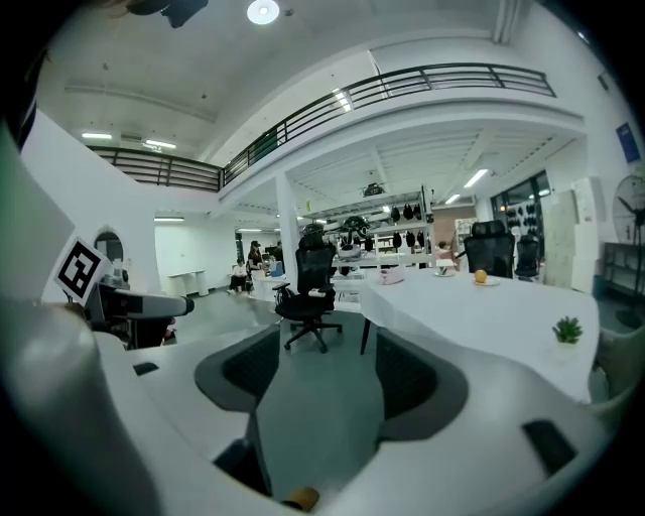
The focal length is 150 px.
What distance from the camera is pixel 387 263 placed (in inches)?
70.75

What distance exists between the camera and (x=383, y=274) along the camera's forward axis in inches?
35.19

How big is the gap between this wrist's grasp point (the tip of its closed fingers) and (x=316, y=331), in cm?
152.1

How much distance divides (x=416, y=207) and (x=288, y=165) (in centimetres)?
209.8

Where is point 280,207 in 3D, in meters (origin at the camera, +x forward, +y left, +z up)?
(2.382, 0.722, 0.784)

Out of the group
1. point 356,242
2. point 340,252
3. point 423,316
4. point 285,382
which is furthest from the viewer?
point 356,242

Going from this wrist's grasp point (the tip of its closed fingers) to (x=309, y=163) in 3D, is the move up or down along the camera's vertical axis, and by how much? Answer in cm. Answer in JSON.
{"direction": "up", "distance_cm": 147.2}

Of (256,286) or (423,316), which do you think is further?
(256,286)

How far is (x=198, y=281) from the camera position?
351.5 cm

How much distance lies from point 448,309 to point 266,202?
4385mm

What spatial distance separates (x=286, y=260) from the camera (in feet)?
7.90

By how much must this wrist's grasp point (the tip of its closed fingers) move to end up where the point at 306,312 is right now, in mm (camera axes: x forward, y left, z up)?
(1153, 146, -453)

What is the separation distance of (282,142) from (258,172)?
74.2cm

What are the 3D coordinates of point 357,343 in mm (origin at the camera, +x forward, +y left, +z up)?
(1366, -325, -881)

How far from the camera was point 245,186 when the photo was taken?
2801 mm

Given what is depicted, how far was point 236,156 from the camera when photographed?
122.67 inches

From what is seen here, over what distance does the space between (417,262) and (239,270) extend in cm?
439.4

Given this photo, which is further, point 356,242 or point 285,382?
point 356,242

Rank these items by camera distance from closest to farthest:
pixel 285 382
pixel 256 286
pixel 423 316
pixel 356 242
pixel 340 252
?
pixel 423 316 < pixel 285 382 < pixel 340 252 < pixel 356 242 < pixel 256 286

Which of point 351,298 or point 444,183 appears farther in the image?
point 444,183

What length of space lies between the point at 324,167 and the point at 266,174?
1.10 m

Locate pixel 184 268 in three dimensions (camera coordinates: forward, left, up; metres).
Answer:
(3.361, 3.919, -0.392)

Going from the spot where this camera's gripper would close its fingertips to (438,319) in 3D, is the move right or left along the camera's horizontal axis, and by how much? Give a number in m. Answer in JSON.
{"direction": "right", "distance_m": 0.393}

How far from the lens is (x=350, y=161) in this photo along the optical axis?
256.5 cm

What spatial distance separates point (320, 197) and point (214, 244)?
3660 mm

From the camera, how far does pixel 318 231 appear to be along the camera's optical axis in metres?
2.24

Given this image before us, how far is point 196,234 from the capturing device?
3715 millimetres
